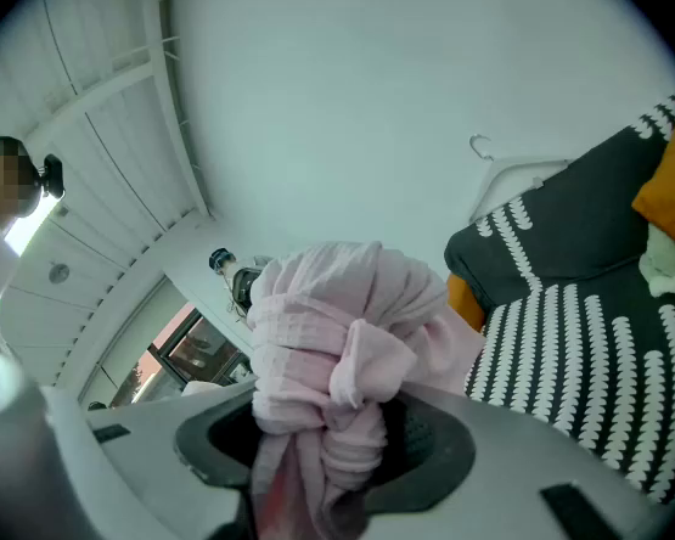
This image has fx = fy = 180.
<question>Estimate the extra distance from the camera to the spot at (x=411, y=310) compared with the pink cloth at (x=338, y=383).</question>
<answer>26 mm</answer>
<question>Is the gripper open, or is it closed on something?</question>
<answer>The gripper seems to be closed around a bunched-up piece of fabric.</answer>
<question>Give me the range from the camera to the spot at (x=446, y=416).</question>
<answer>52 mm</answer>
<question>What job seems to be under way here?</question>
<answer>It looks like laundry or clothing is being picked up and handled, perhaps to be sorted or hung.</answer>
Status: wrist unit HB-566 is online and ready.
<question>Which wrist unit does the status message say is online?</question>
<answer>The status message says wrist unit HB-566 is online.</answer>
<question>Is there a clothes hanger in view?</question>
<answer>Yes, a white hanger is visible against the pale surface near the patterned fabric.</answer>
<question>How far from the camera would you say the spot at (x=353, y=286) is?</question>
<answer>91 mm</answer>
